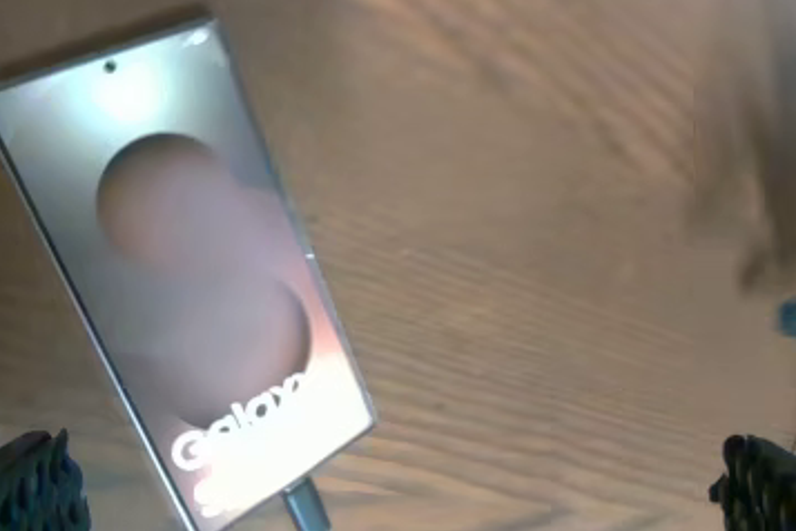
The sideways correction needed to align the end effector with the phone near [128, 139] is 9.0 cm left.
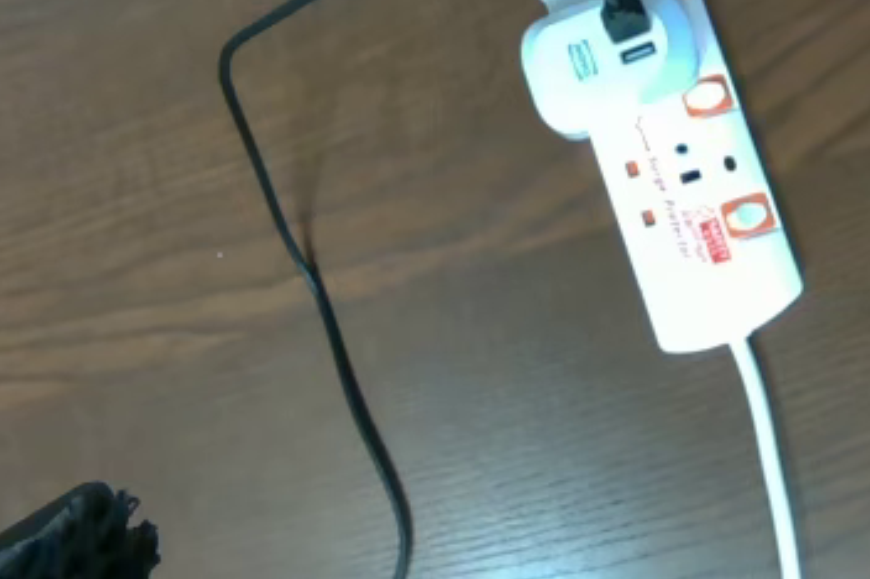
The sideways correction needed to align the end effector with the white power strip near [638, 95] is 5.2 cm right.
